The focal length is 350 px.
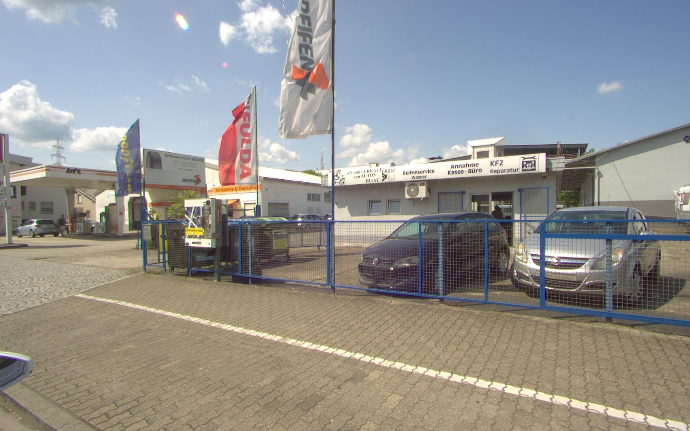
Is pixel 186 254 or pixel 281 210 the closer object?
pixel 186 254

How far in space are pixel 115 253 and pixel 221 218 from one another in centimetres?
1027

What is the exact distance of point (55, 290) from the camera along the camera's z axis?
24.0ft

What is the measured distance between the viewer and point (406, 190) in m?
14.9

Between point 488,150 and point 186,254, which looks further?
point 488,150

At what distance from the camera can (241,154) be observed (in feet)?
42.1

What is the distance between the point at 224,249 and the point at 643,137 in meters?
31.2

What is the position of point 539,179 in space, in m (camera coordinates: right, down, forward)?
(7.05, -1.50, 12.78)

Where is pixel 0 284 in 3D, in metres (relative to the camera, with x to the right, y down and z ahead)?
(-7.83, 1.36, 8.02)

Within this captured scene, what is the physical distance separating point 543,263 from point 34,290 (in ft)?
31.5

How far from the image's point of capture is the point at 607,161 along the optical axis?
27.4 metres

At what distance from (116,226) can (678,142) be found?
43.1 meters

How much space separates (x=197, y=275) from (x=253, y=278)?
2436 millimetres

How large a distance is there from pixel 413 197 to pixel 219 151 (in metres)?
7.72

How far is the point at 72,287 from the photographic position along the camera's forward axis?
7.40m

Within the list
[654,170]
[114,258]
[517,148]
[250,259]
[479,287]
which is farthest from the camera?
[517,148]

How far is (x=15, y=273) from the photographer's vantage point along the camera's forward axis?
31.3 feet

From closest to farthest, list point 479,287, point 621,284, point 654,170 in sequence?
point 621,284
point 479,287
point 654,170

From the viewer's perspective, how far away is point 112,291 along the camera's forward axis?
23.2 ft

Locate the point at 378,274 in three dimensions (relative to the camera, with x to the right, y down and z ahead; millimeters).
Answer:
(594, 887, 6238)

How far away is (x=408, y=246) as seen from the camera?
5.62m

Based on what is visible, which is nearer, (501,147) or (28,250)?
(28,250)

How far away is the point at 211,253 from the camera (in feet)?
25.5
